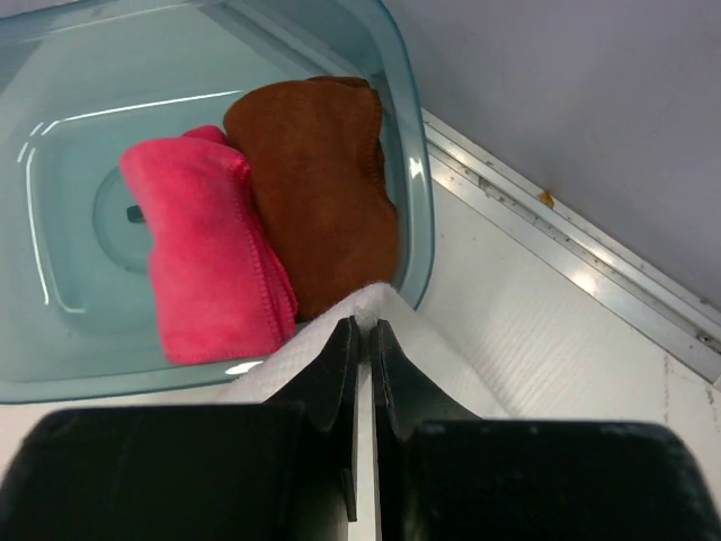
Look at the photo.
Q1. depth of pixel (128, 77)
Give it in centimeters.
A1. 37.2 centimeters

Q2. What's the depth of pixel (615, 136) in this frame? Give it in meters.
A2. 0.260 meters

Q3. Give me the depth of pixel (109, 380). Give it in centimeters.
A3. 29.5 centimeters

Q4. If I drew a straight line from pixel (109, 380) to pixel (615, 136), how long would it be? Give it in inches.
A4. 14.0 inches

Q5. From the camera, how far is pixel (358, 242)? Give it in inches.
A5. 11.5 inches

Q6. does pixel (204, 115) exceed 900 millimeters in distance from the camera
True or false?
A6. false

